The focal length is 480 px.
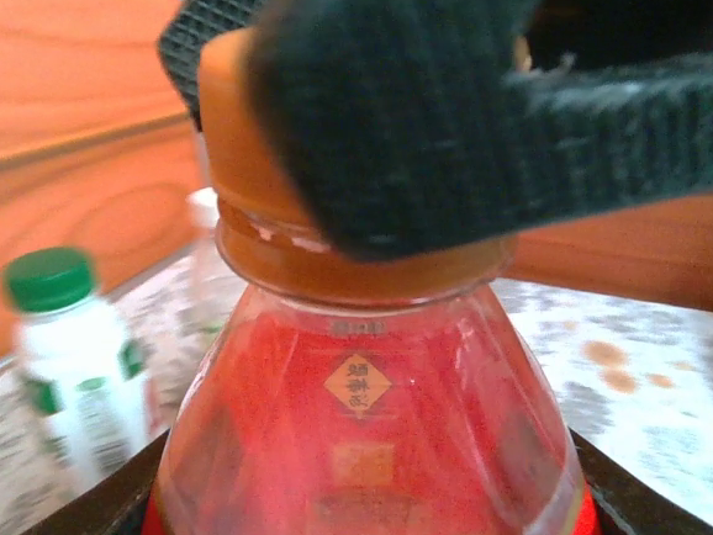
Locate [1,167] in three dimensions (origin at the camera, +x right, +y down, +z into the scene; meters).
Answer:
(-0.369, -0.105, 0.494)

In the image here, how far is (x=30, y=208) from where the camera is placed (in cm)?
52.9

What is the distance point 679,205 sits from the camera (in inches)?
21.82

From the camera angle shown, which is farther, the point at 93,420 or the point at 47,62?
the point at 47,62

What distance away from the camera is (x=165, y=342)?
0.516m

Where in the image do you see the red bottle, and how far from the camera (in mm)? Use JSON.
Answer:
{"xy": [364, 443], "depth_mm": 61}

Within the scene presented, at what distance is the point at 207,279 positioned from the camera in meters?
0.335

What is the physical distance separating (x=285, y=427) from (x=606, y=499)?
0.140 ft

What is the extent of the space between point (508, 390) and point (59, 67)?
0.630 meters

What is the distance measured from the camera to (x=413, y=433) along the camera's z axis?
6.1 centimetres

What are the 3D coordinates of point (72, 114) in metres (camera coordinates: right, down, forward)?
(-0.332, -0.179, 0.554)

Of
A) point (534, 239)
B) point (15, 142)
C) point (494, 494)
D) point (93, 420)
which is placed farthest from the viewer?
point (534, 239)

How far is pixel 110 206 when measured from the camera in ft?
2.057

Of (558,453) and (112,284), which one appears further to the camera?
(112,284)

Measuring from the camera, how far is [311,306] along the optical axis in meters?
0.063

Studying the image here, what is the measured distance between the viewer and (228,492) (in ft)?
0.201

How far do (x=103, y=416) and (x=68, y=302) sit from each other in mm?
66

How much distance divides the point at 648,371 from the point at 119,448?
0.451m
